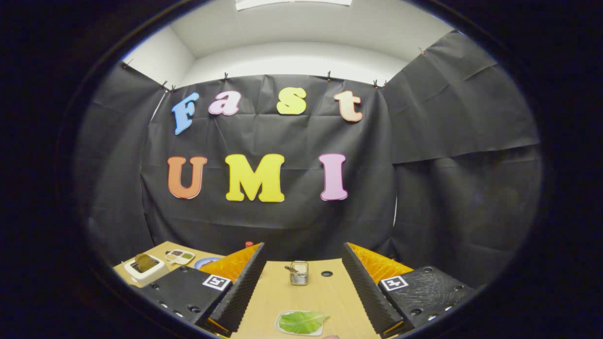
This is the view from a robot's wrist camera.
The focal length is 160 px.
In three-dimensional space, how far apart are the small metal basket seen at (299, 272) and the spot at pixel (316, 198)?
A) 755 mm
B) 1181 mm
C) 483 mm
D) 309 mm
C
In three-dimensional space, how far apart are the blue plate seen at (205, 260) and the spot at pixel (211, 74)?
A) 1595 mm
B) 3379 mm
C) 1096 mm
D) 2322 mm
A
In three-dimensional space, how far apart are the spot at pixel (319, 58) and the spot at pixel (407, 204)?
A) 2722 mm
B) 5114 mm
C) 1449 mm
C
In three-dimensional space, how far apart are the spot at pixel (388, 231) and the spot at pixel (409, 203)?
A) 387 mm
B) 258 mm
B
